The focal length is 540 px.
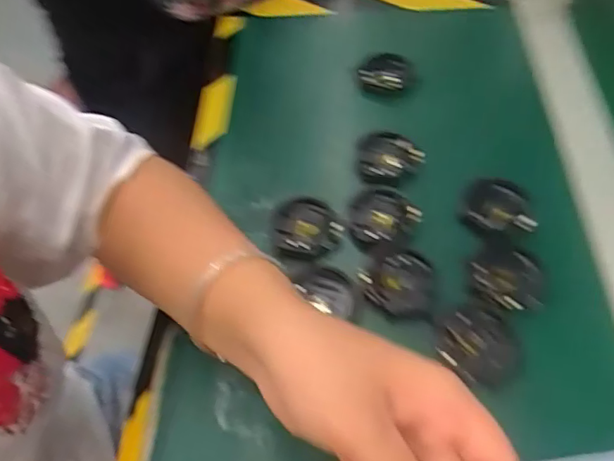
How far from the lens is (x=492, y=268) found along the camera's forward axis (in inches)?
14.51

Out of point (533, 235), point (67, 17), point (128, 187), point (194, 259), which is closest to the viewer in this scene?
point (194, 259)

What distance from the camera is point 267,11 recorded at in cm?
55.9

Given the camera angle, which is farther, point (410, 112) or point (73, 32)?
point (73, 32)

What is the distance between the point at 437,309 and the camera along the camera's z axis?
355 mm

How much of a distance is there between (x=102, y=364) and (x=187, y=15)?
370mm

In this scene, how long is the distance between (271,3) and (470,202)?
31.3cm

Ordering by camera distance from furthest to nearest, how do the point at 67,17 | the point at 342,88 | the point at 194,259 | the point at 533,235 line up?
the point at 67,17 → the point at 342,88 → the point at 533,235 → the point at 194,259

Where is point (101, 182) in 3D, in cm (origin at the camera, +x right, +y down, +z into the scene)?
(-12.8, -3.0, 33.5)

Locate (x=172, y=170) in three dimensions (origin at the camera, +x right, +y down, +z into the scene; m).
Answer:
(-0.091, -0.041, 0.363)

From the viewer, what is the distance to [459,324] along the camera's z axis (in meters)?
0.347

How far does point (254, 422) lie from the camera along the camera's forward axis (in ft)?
1.059

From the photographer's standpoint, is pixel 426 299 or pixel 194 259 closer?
pixel 194 259

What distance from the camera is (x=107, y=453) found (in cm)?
43.8

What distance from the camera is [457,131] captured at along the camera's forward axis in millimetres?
563

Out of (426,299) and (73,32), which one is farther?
(73,32)

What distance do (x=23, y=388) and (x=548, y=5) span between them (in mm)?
549

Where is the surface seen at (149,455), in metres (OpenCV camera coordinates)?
(-0.093, 0.132, 0.318)

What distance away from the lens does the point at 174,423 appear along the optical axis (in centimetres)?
32.8

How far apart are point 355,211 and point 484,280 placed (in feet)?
0.342

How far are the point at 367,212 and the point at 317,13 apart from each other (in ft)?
0.898

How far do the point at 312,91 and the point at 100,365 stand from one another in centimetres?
35.4

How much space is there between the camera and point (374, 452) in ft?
0.697
